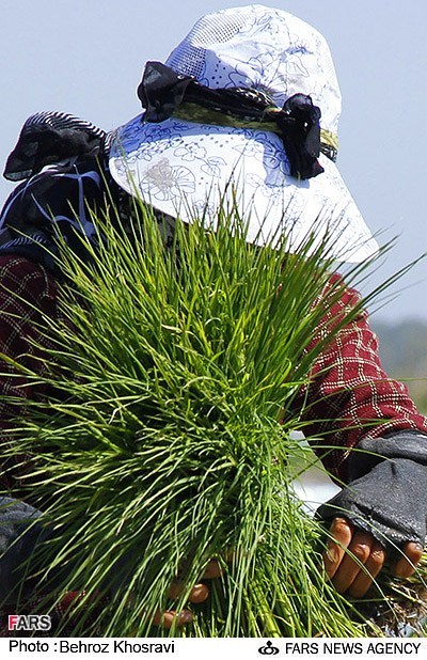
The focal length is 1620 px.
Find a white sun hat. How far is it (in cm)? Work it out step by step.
Location: (242, 143)
Edges: (176, 47), (343, 261)
Span in pixels = √((343 − 176)² + (261 − 47)²) = 271 px
Physical span ≈ 28.9 cm
Depth = focal length × physical span / span in pixels = 1620 × 28.9 / 271 = 172.8 cm
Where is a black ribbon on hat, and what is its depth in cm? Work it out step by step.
Location: (236, 113)
Edges: (140, 83), (319, 139)
Span in pixels = √((319 − 140)² + (139 − 83)²) = 188 px
Physical span ≈ 20.2 cm
Depth = focal length × physical span / span in pixels = 1620 × 20.2 / 188 = 174.1 cm
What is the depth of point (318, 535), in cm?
152.4
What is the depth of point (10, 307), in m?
1.745
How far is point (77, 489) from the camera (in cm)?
149.6
